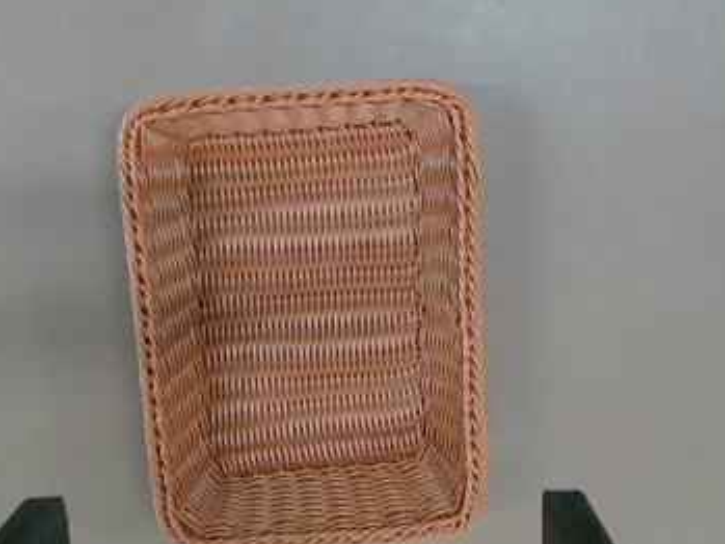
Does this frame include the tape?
no
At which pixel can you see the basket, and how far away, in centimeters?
[304, 314], 62.9 centimetres
